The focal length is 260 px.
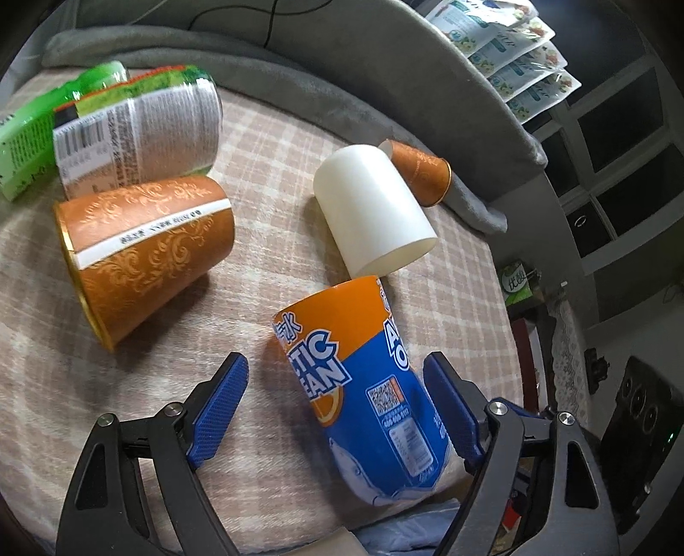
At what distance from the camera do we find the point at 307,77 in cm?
23.4

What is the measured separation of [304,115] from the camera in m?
0.267

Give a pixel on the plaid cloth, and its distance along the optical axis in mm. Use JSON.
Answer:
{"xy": [265, 171], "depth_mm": 208}

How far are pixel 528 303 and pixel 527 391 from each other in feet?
0.853

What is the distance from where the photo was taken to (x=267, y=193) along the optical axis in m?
0.199

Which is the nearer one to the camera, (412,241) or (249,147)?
(412,241)

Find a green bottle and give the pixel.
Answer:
[48,123]

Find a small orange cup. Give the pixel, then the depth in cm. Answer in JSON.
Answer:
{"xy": [421, 171], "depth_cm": 26.9}

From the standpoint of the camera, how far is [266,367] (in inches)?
5.71

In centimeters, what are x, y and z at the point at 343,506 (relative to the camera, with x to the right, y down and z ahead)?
(0.4, 14.7, 12.8)

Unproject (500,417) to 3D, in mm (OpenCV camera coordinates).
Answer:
(52, 43, 64)

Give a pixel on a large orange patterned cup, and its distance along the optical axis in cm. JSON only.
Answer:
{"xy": [145, 252], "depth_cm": 7.9}

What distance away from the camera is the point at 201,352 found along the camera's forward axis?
12.7cm

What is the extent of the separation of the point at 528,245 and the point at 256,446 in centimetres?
74.0

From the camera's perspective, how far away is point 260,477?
0.113 m

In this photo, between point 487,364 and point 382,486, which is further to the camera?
point 487,364

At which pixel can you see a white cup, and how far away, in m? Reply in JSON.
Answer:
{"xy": [372, 210], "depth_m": 0.168}

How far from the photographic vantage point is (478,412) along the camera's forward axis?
2.75 inches

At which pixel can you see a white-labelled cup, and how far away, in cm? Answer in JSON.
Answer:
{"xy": [141, 137], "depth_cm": 8.4}

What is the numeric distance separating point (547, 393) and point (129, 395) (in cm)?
106.7

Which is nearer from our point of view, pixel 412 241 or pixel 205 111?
pixel 205 111

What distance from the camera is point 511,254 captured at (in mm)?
609

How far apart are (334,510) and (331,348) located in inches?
4.75
